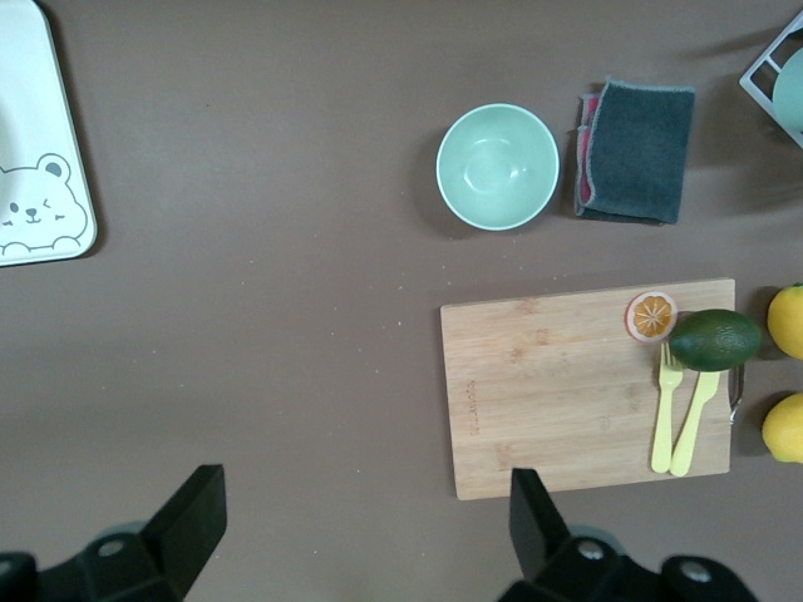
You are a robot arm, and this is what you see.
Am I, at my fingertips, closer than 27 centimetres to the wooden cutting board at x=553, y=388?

No.

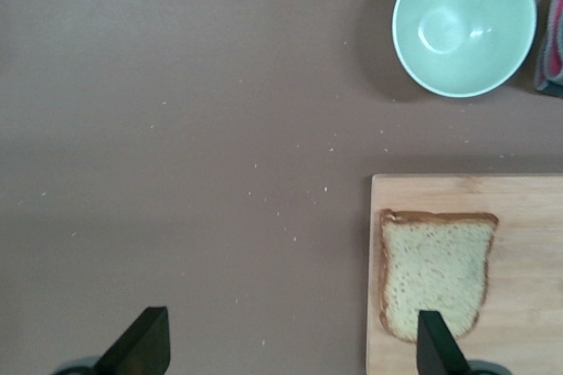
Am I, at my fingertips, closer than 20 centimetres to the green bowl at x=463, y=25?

No.

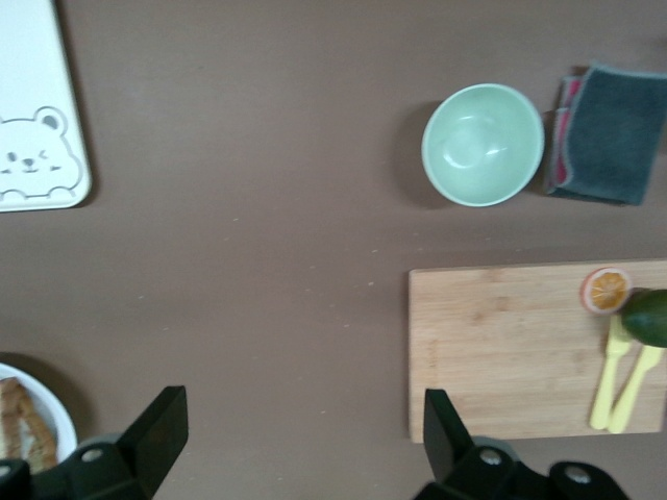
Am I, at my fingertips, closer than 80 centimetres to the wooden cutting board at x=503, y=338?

Yes.

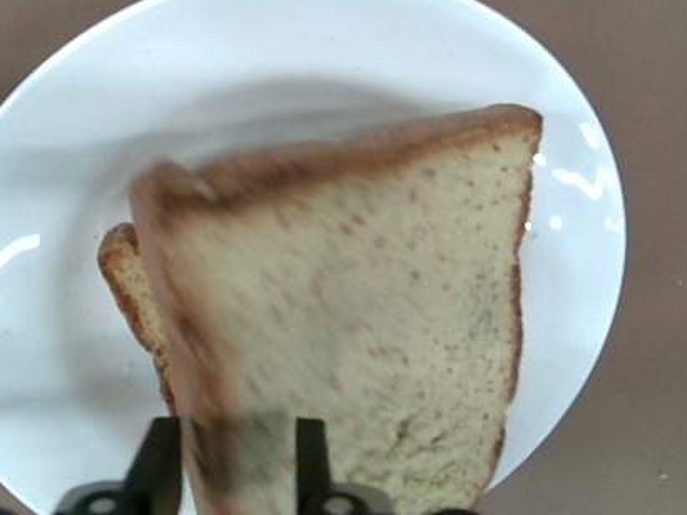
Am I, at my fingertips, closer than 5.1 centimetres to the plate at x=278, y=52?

No.

